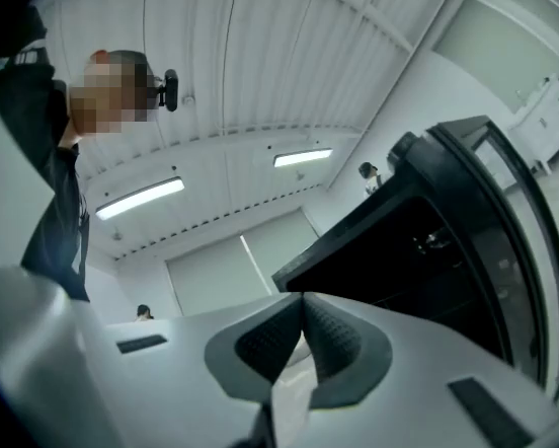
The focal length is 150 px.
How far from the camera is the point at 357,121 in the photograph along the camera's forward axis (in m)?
2.451

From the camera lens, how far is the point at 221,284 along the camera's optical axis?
9.611 ft

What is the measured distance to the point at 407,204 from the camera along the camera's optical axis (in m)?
0.141

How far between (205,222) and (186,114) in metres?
2.198

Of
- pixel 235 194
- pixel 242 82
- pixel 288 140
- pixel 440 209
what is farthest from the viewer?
pixel 235 194

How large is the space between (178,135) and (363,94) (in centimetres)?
285.2

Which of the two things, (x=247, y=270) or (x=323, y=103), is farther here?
(x=247, y=270)

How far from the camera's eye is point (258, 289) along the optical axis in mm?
3030

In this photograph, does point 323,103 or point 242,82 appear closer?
point 242,82

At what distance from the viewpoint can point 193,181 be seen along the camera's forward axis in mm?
2123

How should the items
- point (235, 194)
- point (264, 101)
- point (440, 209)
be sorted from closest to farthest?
1. point (440, 209)
2. point (264, 101)
3. point (235, 194)

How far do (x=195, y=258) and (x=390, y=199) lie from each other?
3533 mm

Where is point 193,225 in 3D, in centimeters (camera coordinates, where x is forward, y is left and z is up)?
(299.2, 174.9, -3.8)

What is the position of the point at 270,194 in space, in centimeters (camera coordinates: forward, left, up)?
(344.2, 20.1, 67.5)

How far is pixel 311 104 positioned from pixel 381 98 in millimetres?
1448

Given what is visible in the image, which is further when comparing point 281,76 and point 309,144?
point 309,144

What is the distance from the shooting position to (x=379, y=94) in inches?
73.47

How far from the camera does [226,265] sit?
10.257 ft

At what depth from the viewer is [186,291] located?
8.923 ft

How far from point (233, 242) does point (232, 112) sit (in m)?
2.554

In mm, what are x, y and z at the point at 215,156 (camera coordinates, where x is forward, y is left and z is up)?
(1943, 893, 902)

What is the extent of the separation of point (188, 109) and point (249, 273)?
2.892m

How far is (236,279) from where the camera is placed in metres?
3.033
